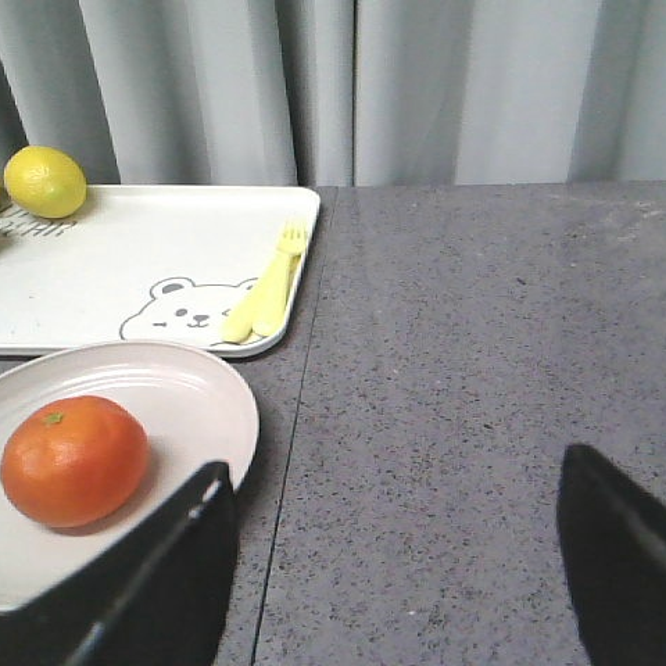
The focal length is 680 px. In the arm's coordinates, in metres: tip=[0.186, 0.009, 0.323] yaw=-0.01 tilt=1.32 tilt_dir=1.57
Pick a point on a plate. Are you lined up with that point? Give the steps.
Plate: pixel (189, 396)
Going straight down, the gripper lands: below the picture
Error right in the picture ≈ -0.154 m
Error up in the picture ≈ 0.266 m
Picture right, in the arm's axes = (cos(yaw), sin(yaw)) = (cos(-0.01), sin(-0.01)) = (1.000, -0.010)
Picture up, in the arm's axes = (-sin(yaw), cos(yaw)) = (0.010, 1.000)
Move = error right * picture right + error up * picture up = -0.154 * (1.000, -0.010) + 0.266 * (0.010, 1.000) = (-0.151, 0.268) m
New position = tip + move = (0.186, 0.009) + (-0.151, 0.268) = (0.035, 0.277) m
Distance to move = sqrt((-0.151)^2 + 0.268^2) = 0.308 m
Lined up (within 0.02 m)? 0.308 >= 0.02, so no
